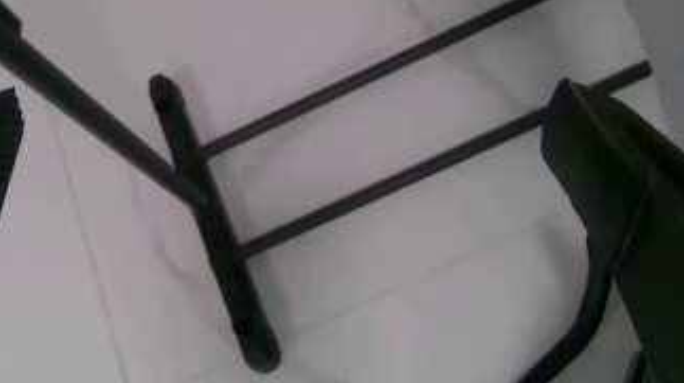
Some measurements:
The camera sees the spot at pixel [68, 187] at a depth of 35 inches.
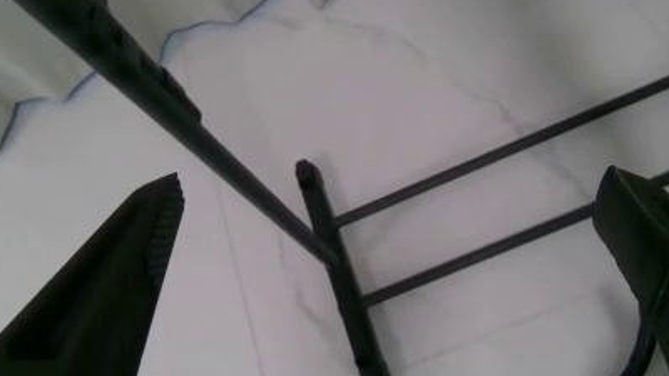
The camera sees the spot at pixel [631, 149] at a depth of 31 inches.
